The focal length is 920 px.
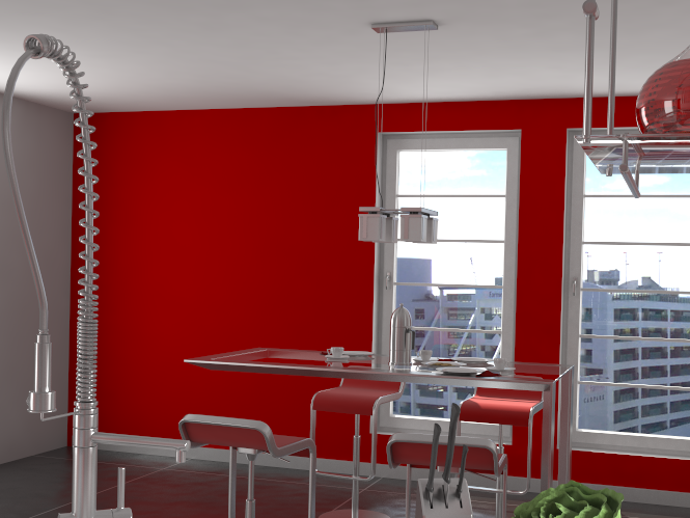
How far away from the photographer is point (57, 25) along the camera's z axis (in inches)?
183

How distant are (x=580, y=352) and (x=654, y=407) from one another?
586 millimetres

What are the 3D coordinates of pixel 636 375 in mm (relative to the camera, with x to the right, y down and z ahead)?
(1906, 759, 5916)

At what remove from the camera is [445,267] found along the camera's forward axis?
6.38 m

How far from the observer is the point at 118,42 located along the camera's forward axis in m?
4.93

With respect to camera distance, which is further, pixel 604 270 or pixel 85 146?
pixel 604 270

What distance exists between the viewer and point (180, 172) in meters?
6.97

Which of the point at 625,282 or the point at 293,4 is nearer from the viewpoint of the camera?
the point at 293,4

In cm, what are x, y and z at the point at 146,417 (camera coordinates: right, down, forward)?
(-150, 121, 703)

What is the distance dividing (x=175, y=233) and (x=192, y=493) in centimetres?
206

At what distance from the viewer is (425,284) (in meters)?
6.42

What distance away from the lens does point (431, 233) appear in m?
4.36

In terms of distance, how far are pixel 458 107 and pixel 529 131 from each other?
52 centimetres

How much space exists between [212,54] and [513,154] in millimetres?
2195

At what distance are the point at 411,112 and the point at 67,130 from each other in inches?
108

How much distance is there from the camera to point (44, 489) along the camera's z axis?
19.2ft

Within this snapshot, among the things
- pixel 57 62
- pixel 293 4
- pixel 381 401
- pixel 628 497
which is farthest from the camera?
pixel 628 497

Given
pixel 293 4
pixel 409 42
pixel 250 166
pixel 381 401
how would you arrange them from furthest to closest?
pixel 250 166
pixel 381 401
pixel 409 42
pixel 293 4

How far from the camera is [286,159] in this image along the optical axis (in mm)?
6676

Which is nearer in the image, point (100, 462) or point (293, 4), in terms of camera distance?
point (293, 4)

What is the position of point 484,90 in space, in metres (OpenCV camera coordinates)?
(0.89, -1.07, 5.86)

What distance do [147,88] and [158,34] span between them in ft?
4.90

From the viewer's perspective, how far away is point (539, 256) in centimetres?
603
